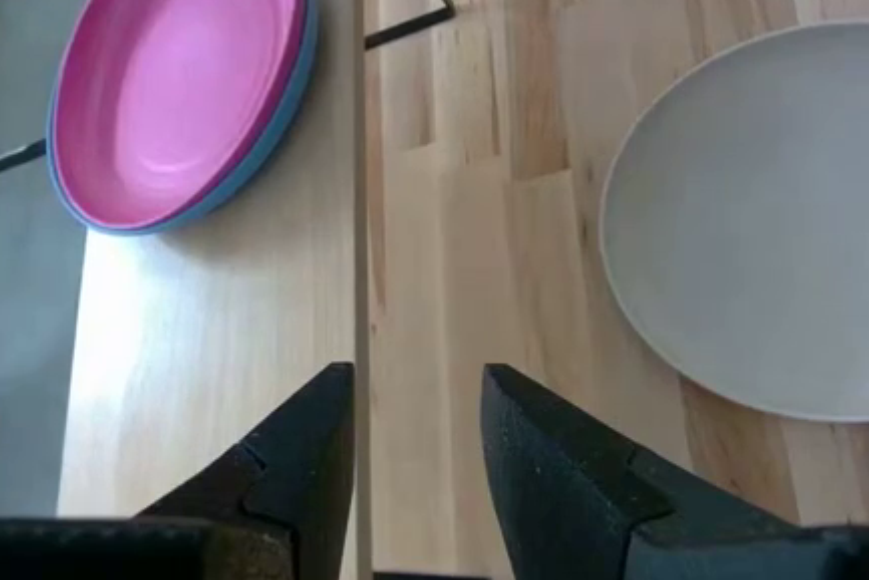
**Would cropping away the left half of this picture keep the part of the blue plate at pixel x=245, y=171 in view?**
no

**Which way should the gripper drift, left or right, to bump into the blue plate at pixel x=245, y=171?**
left

